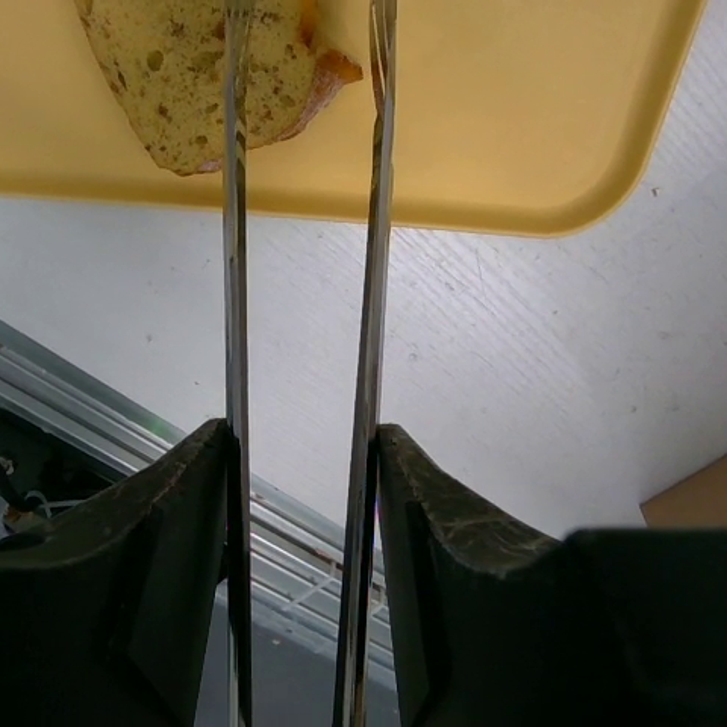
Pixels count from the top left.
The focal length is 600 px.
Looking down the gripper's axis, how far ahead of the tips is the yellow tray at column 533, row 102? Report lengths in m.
0.150 m

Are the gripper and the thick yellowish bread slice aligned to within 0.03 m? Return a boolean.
false

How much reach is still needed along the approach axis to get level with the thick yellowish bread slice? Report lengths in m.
0.143 m

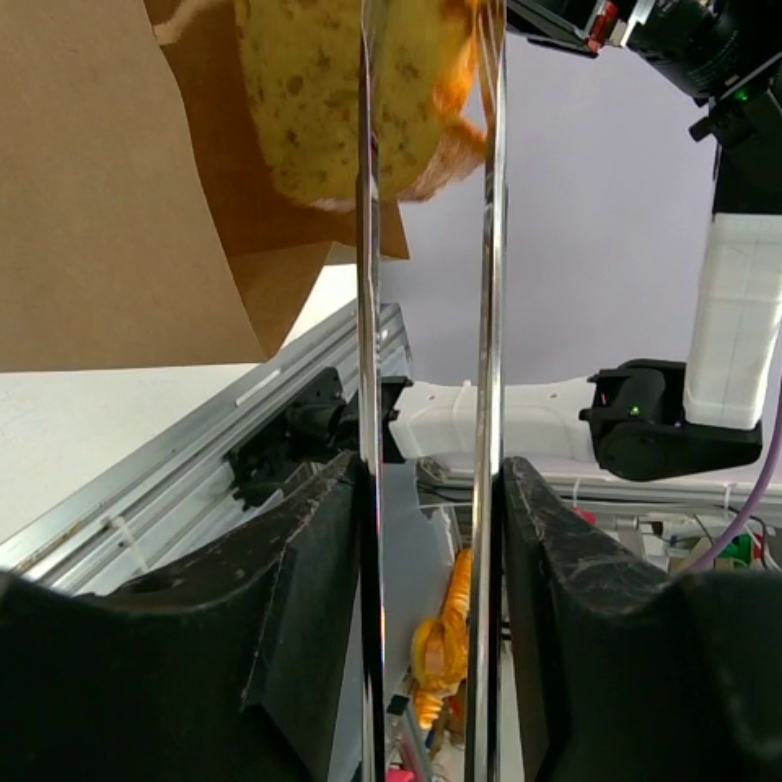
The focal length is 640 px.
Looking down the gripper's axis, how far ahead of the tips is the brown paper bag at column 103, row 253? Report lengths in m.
0.079 m

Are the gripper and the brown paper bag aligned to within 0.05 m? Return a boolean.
false

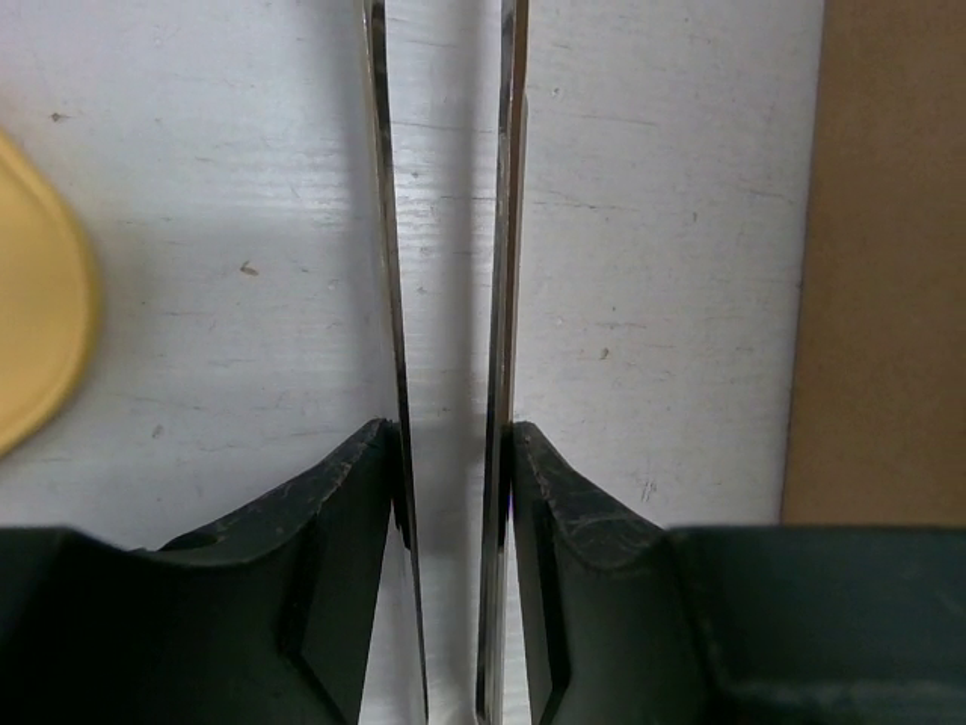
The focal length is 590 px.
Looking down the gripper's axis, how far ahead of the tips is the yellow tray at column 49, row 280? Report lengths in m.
0.011 m

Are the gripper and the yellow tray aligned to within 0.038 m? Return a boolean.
false

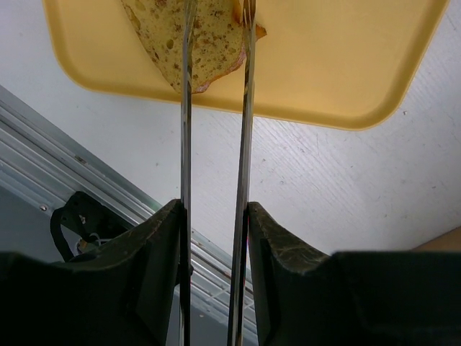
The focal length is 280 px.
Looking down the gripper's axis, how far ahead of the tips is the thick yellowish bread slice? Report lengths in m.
0.147 m

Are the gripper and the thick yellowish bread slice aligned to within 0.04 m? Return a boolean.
false

